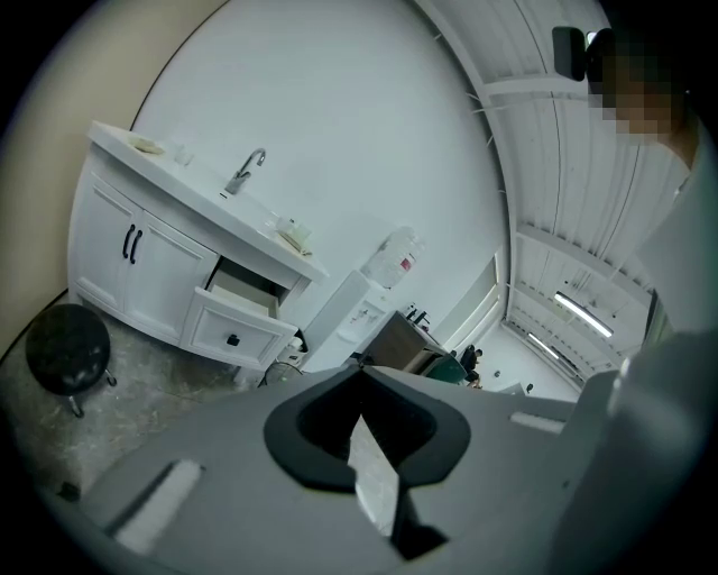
Roughly how far is the point at x=321, y=290 from the point at x=458, y=298 in the actual scene in centimeters? About 199.1 centimetres
Give me the depth of the point at x=458, y=298. Report lengths in centimeters. About 222.4 centimetres
What's the distance from my viewpoint to the point at x=337, y=207 in centimeters? About 96.2 centimetres
Order the point at x=511, y=252 and the point at x=361, y=307 by distance to the camera: which is closest? The point at x=361, y=307
How far away does the point at x=321, y=290 sit from the point where this was shot in centimeters? About 118.3 centimetres
Tell me: the point at x=496, y=297 or the point at x=292, y=268, which is nearer the camera? The point at x=292, y=268
